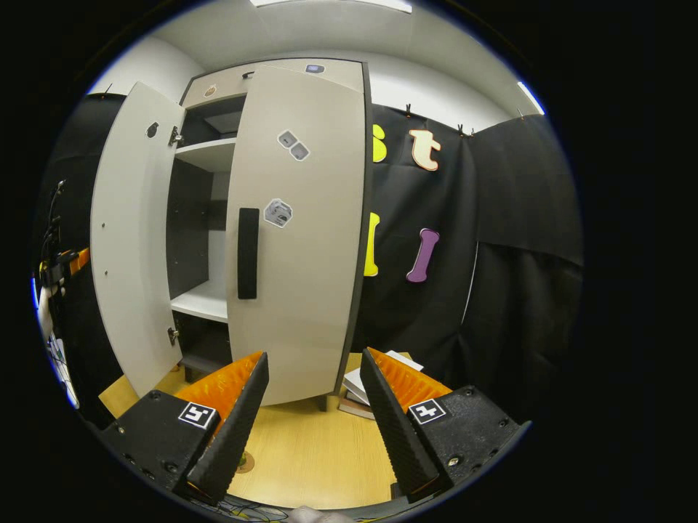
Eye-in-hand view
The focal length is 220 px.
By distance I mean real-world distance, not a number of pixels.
Euclidean distance the spot at pixel x=183, y=151 to the spot at pixel x=159, y=235 = 0.248 m.
the spot at pixel x=176, y=376 camera range = 0.457 m.
the spot at pixel x=384, y=323 depth (from camera) = 1.077 m.
relative depth the spot at pixel x=343, y=344 wrt the spot at pixel x=229, y=415 = 0.383 m.
